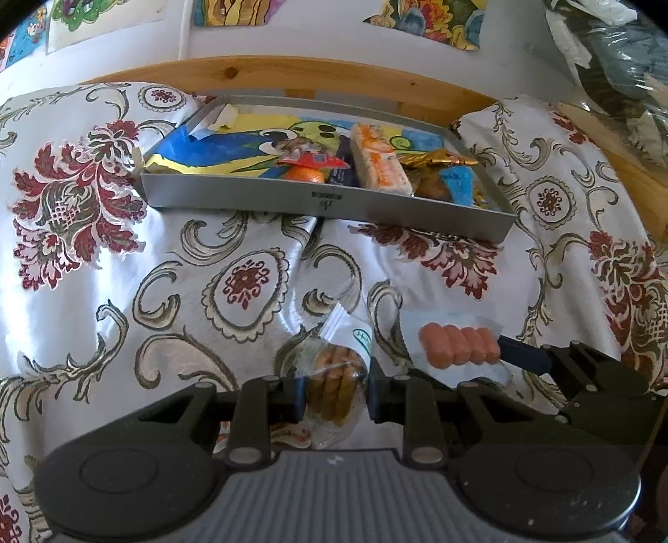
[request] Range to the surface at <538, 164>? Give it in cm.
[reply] Depth: 32.6 centimetres.
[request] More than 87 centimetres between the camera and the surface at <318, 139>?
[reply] no
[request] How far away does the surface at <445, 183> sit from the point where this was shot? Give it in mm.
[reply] Looks like 271 millimetres.
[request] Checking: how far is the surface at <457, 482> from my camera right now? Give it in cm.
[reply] Somewhere near 4.9 centimetres.
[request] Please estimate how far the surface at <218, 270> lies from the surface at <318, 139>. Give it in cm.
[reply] Approximately 24.1 centimetres.
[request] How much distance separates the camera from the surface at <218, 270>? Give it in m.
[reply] Somewhere near 0.229 metres.
